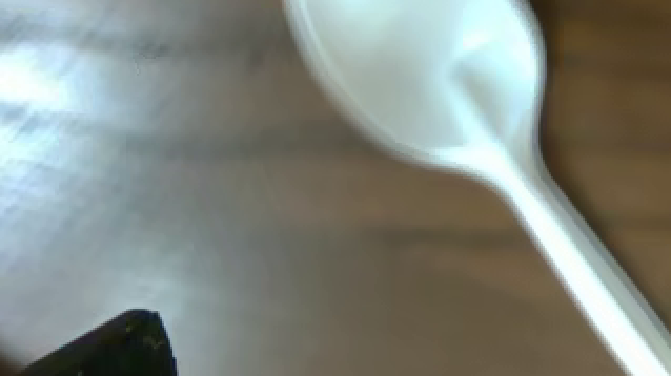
what depth is the spot at pixel column 627, row 185 at
I need it in mm.
143

How far is the spot at pixel column 627, row 185 located from the spot at pixel column 547, row 372 in mm?
54

Which is at a greater distance from the camera, the spot at pixel column 493, row 148 or the spot at pixel column 339, row 356?
spot at pixel column 339, row 356

